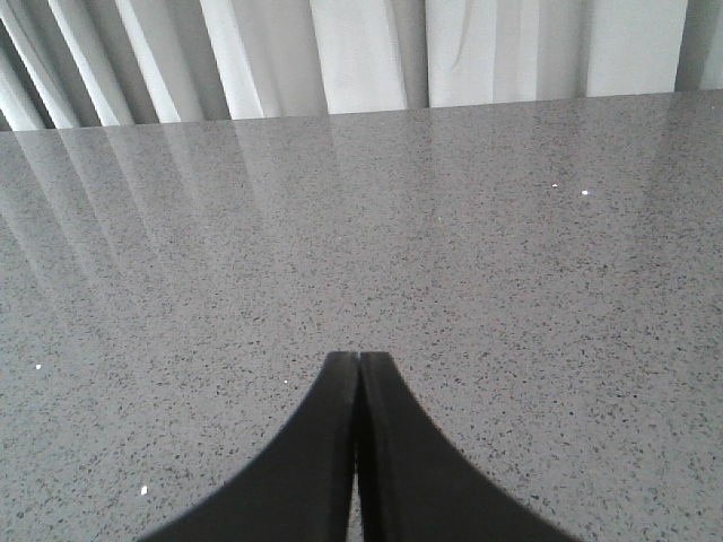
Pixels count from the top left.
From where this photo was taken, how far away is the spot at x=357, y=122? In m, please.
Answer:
~0.691 m
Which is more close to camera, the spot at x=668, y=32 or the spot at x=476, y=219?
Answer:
The spot at x=476, y=219
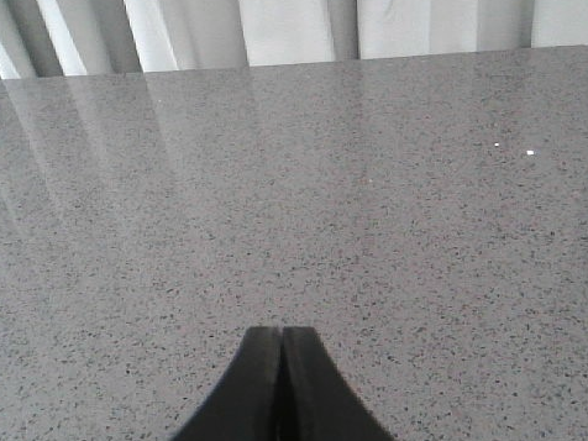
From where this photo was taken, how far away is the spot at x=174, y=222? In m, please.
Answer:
~0.489 m
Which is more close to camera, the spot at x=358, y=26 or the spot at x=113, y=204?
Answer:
The spot at x=113, y=204
